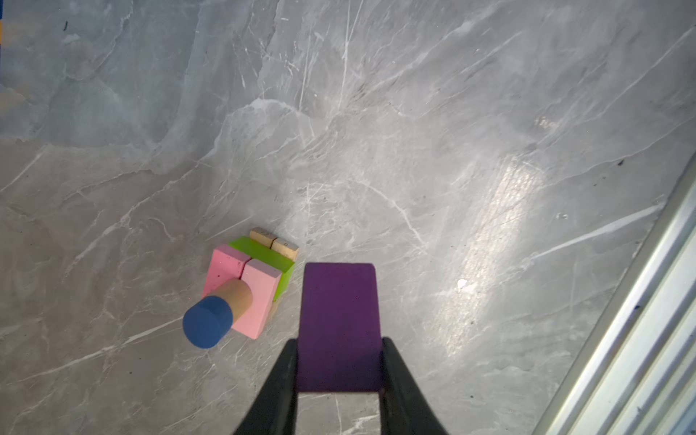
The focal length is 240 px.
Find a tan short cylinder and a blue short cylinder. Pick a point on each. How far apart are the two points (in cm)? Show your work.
Tan short cylinder: at (235, 297), depth ≈ 19.1 cm
Blue short cylinder: at (207, 321), depth ≈ 16.9 cm
Gap in the image plane ≈ 1.3 cm
Depth gap = 19.1 − 16.9 = 2.2 cm
Total distance = √(gap in the image plane² + depth gap²) = √(1.3² + 2.2²) = 2.6 cm
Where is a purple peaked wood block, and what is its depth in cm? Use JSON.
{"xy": [339, 320], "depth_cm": 8.9}
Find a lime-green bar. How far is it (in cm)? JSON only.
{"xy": [264, 256], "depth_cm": 23.3}
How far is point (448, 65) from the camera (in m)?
0.216
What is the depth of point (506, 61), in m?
0.208
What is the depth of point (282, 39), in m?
0.235
